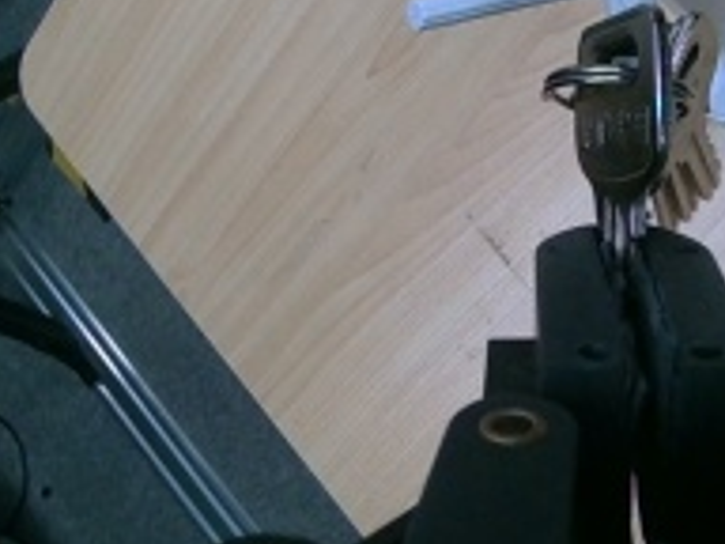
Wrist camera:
Estimate depth: the surface at (x=243, y=406). Use m. Leave out the unit. 1.21
How much further from the camera does the surface at (x=130, y=496) appear to be than the surface at (x=390, y=470) in m? Leave out the unit. 0.96
What depth would a depth sensor at the camera report for the surface at (x=130, y=145) in m? Leave out the unit. 0.46
Find the depth of the surface at (x=198, y=425). Use m. Leave out the unit. 1.26
The surface at (x=488, y=111) is less than 0.5 m from camera, true? Answer yes or no. Yes.
Report the depth value at the surface at (x=115, y=289). Use m. Leave out the unit. 1.33
